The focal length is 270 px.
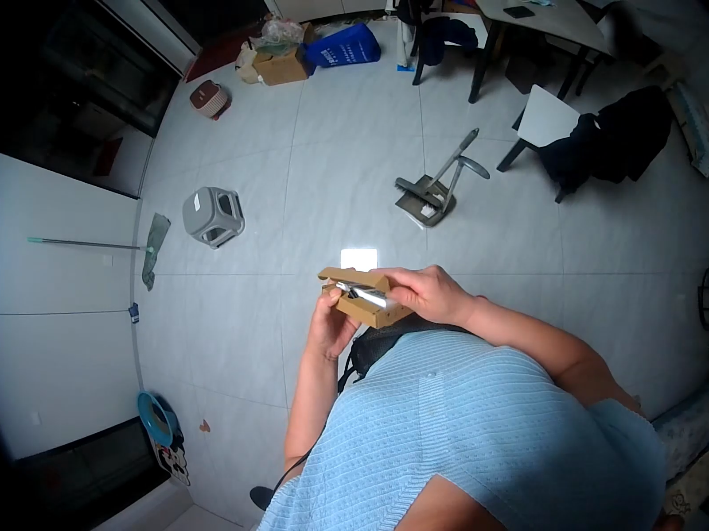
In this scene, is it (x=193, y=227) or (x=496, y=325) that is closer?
(x=496, y=325)

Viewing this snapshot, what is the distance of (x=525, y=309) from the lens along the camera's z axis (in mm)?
1175

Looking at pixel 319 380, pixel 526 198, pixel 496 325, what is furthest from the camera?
pixel 526 198

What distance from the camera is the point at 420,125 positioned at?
1.436 m

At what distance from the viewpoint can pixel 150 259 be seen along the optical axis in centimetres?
181.0

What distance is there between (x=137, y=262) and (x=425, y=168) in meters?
2.472

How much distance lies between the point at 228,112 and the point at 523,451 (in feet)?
7.873

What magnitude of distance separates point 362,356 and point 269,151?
1.566 metres

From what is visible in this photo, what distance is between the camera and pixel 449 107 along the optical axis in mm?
1417

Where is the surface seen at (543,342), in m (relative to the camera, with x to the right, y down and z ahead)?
(0.250, 0.104, 0.290)

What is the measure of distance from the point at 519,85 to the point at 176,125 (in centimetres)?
278.1

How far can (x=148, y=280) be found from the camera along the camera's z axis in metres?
1.799

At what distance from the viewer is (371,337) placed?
46.4 cm

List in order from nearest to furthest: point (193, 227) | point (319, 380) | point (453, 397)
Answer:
point (453, 397) → point (319, 380) → point (193, 227)

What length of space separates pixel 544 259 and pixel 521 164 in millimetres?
577

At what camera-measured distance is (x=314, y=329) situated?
0.387 metres

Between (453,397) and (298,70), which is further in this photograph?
(298,70)

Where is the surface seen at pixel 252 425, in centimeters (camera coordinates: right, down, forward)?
(-72.1, 106.1, 151.9)

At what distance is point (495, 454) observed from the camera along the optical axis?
0.162 metres

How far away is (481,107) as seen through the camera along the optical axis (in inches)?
53.91

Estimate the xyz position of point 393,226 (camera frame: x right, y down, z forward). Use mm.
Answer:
(201, -209, 1415)

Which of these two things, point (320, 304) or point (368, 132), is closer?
point (320, 304)

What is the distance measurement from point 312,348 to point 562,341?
1.201ft
